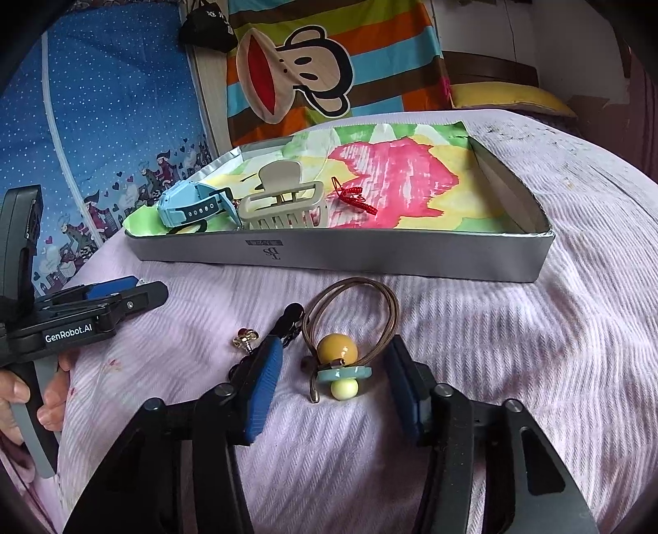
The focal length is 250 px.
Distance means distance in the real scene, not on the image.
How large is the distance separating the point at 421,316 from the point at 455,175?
7.32 inches

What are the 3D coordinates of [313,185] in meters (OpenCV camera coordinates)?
(-0.012, -0.065, 0.170)

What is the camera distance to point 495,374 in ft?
0.269

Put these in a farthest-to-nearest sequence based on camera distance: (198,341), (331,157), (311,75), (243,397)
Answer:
(311,75)
(331,157)
(198,341)
(243,397)

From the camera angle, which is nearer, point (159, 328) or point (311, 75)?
point (159, 328)

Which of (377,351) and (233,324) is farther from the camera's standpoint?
(233,324)

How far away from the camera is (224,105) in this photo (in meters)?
1.115

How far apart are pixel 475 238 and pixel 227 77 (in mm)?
1640

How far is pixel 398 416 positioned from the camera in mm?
83

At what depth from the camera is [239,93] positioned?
1107mm

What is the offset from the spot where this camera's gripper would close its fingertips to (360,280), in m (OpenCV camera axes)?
(0.016, -0.035, 0.014)

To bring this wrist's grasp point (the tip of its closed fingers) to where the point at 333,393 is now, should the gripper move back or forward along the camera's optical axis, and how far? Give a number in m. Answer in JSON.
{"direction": "back", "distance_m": 0.035}

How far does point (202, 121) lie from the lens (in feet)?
3.216

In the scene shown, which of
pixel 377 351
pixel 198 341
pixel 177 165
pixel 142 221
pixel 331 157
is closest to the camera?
pixel 377 351

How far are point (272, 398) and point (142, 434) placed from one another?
0.054 meters

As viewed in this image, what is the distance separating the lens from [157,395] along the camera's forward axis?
0.100m

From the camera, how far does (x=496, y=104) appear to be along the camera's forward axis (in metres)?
0.710

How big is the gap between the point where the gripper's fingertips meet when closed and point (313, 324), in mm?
16

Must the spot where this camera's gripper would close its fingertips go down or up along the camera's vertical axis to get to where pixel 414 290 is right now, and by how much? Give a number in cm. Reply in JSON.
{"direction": "up", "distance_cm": 2.9}

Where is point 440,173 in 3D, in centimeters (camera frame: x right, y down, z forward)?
(11.5, -10.7, 23.0)

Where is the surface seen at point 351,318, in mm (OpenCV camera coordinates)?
(11, 22, 131)

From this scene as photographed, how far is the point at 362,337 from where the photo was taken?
119 millimetres

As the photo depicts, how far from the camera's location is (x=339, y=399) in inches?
3.68

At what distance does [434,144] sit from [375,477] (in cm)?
32.5

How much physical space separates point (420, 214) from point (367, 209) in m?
0.041

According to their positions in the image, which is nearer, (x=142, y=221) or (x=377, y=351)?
(x=377, y=351)

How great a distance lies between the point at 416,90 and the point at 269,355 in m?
1.469
